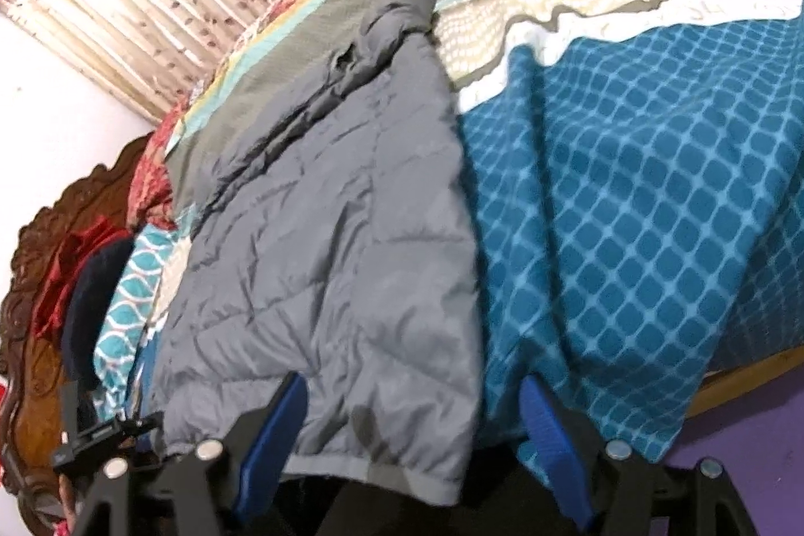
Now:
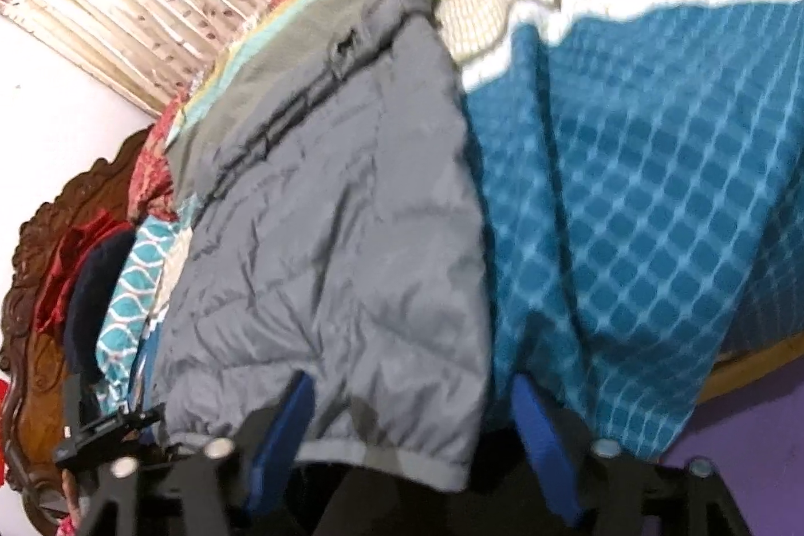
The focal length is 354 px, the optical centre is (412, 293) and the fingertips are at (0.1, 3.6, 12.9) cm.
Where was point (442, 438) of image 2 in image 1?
[435, 457]
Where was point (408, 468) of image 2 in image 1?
[404, 483]
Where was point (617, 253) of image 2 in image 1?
[606, 280]
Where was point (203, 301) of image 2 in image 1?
[202, 315]
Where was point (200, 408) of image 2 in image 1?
[200, 420]
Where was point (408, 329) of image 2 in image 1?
[403, 352]
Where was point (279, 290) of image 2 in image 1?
[278, 308]
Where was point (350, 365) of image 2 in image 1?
[347, 384]
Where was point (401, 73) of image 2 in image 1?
[399, 90]
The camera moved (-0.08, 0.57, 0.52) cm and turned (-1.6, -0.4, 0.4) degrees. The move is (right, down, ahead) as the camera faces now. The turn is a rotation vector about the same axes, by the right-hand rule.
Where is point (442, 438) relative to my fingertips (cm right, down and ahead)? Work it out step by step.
Same point in image 1: (435, 457)
Lens distortion: small
With the camera's turn undone = (435, 457) rotated by (1.6, 0.4, -0.4) degrees = (438, 445)
Shift in y = 445 - 438 = 7 px, too small to triangulate
Depth by eye ≈ 12.1 cm
Right of the camera ≈ 1.1 cm
Down from the camera ≈ 5.3 cm
From the fingertips = (right, down, depth) - fingertips = (1.1, 5.3, 12.1) - (0.1, 3.6, 12.9) = (1.0, 1.7, -0.8) cm
Would the fingertips close on that exact spot? maybe
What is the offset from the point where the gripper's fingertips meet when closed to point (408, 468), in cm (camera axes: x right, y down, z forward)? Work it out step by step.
Same point in image 1: (404, 483)
Lens distortion: too large to triangulate
Depth by eye ≈ 12.7 cm
Right of the camera ≈ -0.2 cm
Down from the camera ≈ 6.9 cm
From the fingertips = (right, down, depth) - fingertips = (-0.2, 6.9, 12.7) - (0.1, 3.6, 12.9) = (-0.3, 3.3, -0.2) cm
Would the fingertips close on that exact spot? no
